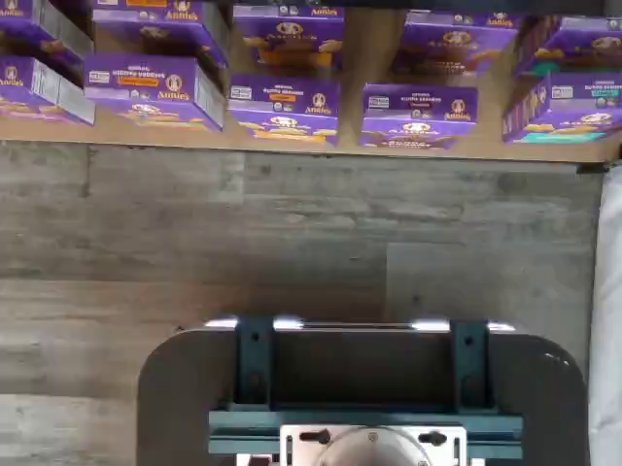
Q: Tell me the distance from the viewpoint to the spot at (50, 60).
A. 358 mm B. 560 mm C. 877 mm
A: C
Q: What's the as-the-crow-flies distance from the spot at (212, 193) to the spot at (583, 120)?
A. 157 mm B. 81 mm C. 304 mm D. 586 mm
A: D
Q: please estimate depth for the spot at (601, 292)
A. 1660 mm B. 958 mm C. 553 mm D. 319 mm
A: B
